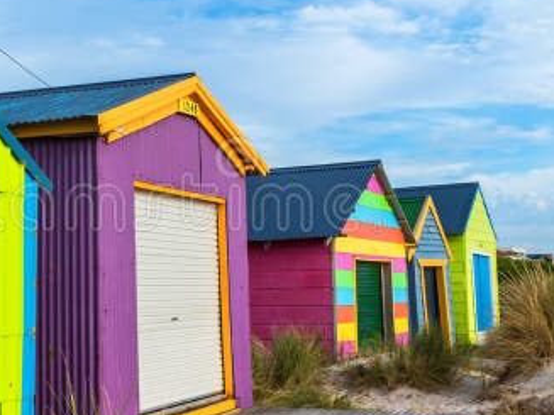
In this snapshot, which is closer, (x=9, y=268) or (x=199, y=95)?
(x=9, y=268)

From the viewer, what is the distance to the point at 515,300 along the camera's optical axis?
12952mm

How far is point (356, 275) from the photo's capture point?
17.6 metres

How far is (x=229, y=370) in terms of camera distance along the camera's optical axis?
35.3 ft

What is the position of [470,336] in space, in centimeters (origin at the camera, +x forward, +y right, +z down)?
(2302, 431, 292)

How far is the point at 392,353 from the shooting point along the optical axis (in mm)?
13555

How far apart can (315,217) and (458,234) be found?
327 inches

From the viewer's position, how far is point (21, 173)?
7.18 m

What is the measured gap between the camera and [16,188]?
711 cm

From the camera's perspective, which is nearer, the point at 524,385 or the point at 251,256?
the point at 524,385

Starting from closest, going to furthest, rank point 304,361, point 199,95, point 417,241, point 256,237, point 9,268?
point 9,268 < point 199,95 < point 304,361 < point 256,237 < point 417,241

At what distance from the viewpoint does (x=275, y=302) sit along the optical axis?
51.6ft

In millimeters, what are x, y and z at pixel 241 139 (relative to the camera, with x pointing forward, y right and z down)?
(11088, -412, -773)

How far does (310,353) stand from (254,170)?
296cm

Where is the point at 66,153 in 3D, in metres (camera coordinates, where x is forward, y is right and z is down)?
(8.33, -1.84, -0.47)

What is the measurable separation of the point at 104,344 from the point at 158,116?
7.78ft

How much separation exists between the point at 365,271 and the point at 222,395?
25.3 feet

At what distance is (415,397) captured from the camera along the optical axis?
1239 centimetres

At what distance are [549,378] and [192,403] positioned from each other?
415 cm

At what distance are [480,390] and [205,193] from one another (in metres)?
4.38

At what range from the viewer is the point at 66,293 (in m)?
8.20

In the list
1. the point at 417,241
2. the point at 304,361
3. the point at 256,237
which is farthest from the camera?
the point at 417,241

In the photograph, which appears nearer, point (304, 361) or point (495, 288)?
point (304, 361)
